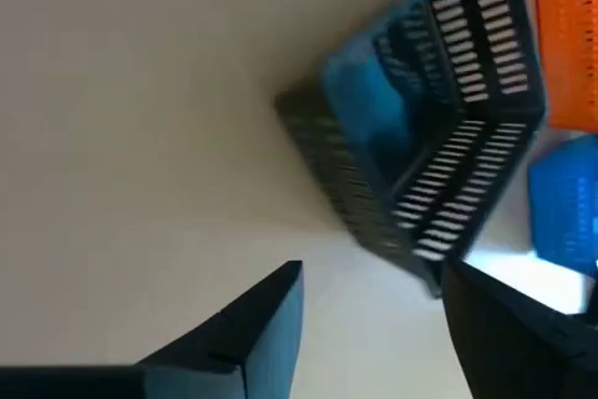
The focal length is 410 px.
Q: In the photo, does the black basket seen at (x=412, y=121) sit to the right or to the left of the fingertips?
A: right
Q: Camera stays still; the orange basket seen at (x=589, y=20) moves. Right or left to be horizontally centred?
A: left
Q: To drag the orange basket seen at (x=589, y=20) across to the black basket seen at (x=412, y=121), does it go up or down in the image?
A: down
